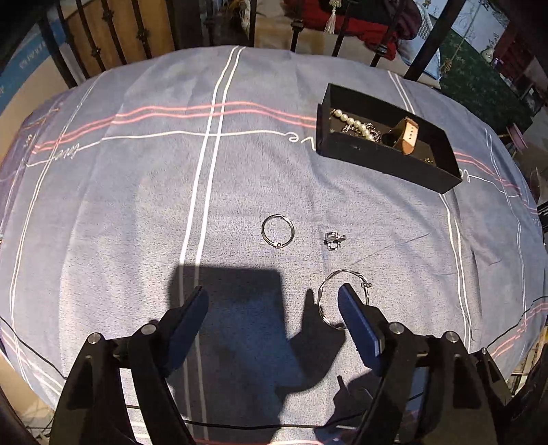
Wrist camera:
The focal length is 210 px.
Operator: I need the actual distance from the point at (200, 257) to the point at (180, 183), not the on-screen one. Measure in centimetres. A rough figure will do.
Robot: 8 cm
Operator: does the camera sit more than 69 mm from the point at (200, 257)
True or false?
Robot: true
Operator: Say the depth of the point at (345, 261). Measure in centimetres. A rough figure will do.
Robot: 18 cm
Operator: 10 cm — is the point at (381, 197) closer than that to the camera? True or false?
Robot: false
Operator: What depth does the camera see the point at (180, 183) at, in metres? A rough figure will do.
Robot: 0.18 m
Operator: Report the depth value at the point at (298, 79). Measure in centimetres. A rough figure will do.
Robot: 24 cm
